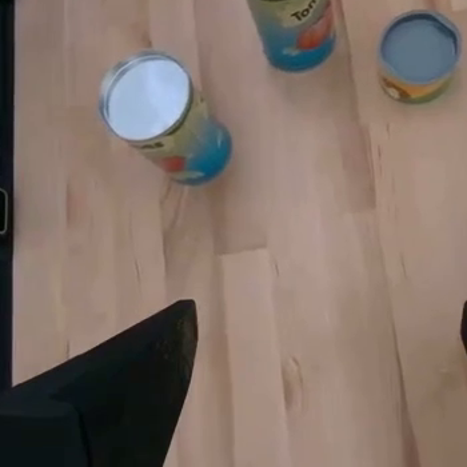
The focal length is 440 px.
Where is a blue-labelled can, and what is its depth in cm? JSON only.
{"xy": [294, 20], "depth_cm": 32.2}
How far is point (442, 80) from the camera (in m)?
0.340
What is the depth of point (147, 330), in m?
0.086
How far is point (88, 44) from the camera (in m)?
0.431
